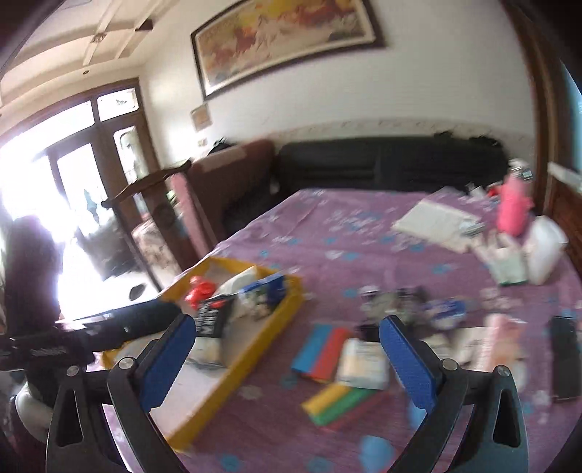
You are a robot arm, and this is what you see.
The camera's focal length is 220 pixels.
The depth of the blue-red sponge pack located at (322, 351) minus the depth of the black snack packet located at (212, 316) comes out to -5.4 centimetres.
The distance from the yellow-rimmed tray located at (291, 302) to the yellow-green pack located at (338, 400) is 15.9 centimetres.
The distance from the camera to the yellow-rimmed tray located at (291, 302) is 32.1 centimetres.
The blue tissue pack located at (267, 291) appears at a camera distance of 33.2 centimetres.
